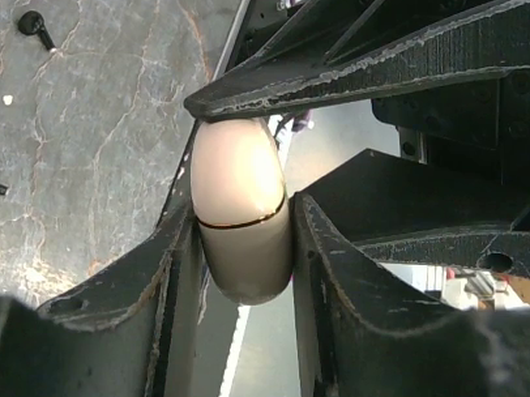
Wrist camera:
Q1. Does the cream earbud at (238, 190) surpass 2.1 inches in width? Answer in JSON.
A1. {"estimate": false}

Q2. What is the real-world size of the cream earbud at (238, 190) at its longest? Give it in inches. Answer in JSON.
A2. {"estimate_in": 1.8}

